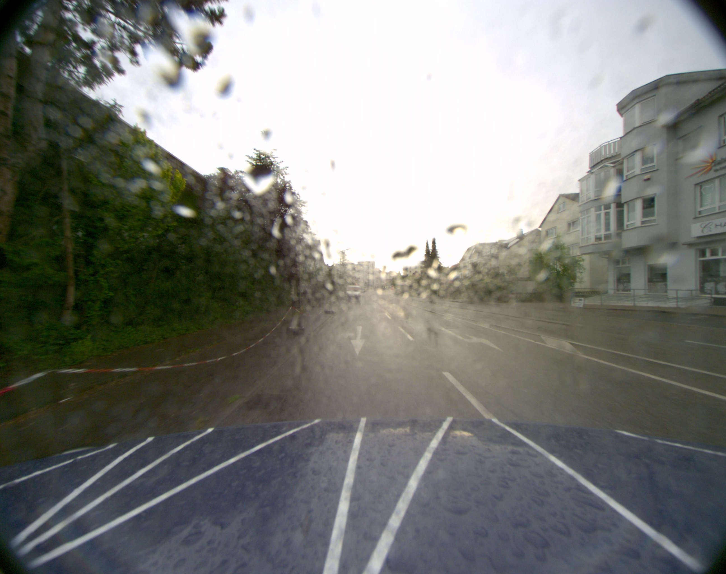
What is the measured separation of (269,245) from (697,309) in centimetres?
2187

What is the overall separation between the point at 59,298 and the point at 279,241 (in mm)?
9515

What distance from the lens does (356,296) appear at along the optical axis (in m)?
33.5

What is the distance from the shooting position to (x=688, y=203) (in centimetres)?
1323

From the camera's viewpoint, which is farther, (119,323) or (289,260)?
(289,260)

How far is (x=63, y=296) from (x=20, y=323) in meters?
1.48

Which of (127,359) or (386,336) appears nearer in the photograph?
(127,359)

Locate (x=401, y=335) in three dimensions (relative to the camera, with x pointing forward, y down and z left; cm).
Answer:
(911, 164, -133)

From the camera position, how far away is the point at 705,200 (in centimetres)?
1273

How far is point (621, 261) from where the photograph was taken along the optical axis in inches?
698

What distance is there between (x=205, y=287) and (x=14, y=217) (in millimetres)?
5968

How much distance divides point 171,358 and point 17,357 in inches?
88.1

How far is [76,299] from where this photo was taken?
6.34m

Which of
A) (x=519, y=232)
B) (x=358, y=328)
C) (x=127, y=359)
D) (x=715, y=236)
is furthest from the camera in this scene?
(x=519, y=232)

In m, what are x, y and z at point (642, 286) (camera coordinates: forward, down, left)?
(16.00, -0.20, -17.47)

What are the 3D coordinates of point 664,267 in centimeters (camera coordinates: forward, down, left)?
(1501, -132, -1768)

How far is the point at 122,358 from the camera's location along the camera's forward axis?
607 cm

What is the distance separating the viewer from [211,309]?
10.4 m

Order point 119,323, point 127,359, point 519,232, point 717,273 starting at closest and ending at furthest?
point 127,359
point 119,323
point 717,273
point 519,232

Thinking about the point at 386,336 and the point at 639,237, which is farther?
the point at 639,237

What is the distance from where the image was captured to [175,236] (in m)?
7.53

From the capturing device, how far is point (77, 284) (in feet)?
20.0

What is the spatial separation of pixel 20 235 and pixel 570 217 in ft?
127
